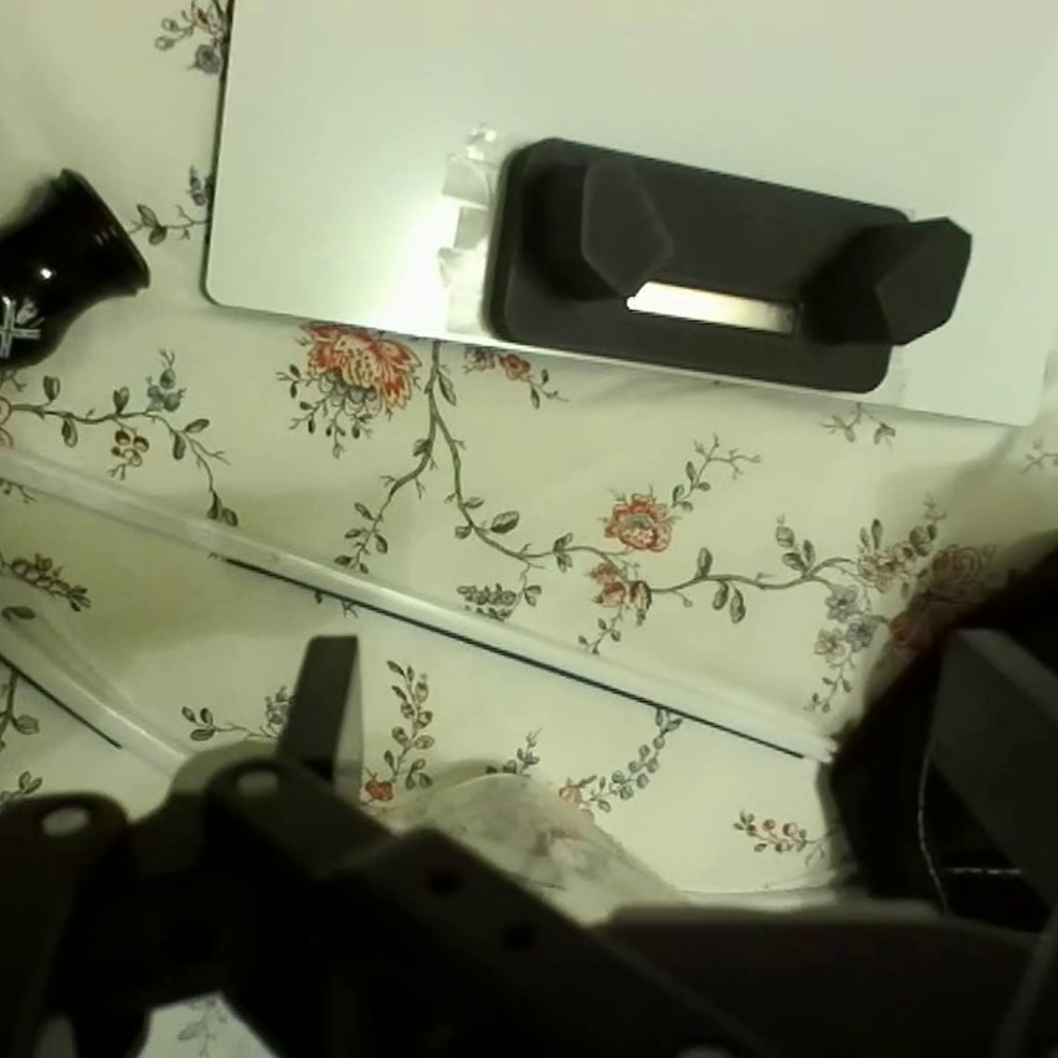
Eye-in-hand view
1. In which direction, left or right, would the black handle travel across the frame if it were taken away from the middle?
right
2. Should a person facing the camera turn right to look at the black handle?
no
